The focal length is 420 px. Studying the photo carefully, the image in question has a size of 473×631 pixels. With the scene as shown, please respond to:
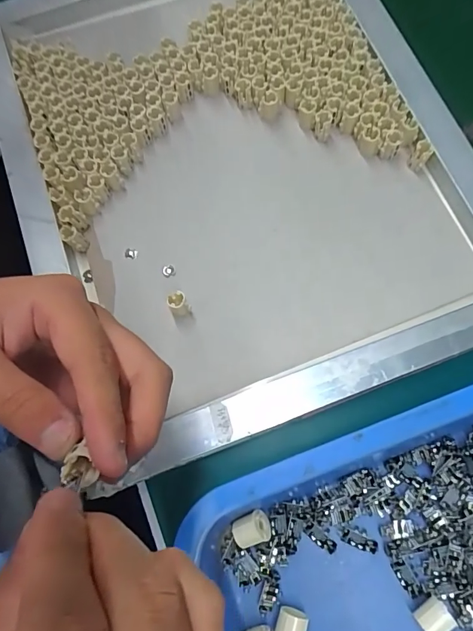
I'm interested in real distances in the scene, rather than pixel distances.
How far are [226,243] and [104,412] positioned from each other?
0.23 meters

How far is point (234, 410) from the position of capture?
29.1cm

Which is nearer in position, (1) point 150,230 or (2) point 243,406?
(2) point 243,406

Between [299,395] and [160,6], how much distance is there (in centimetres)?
41.4

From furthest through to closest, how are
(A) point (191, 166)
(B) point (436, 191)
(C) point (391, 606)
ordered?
1. (A) point (191, 166)
2. (B) point (436, 191)
3. (C) point (391, 606)

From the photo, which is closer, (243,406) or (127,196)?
(243,406)

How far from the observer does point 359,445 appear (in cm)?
26.0

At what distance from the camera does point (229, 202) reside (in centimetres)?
37.7

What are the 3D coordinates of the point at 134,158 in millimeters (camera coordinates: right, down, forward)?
(-88, -135, 375)

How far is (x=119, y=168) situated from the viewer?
36.5 cm

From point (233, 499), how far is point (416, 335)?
0.563ft

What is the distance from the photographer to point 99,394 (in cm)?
15.8

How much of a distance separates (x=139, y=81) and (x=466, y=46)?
2.058 ft

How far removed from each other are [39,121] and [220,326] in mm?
248

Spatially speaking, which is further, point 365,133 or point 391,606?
point 365,133

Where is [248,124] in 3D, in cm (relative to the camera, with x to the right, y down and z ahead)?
(1.2, -17.6, 39.9)

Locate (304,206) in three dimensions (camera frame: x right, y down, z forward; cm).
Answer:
(6.0, -9.5, 36.9)

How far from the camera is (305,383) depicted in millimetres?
294

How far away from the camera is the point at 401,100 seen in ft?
1.17

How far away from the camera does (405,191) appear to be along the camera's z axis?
363mm

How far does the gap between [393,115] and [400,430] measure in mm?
259

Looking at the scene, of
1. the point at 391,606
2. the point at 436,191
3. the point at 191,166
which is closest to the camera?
the point at 391,606

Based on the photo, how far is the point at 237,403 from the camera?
293mm
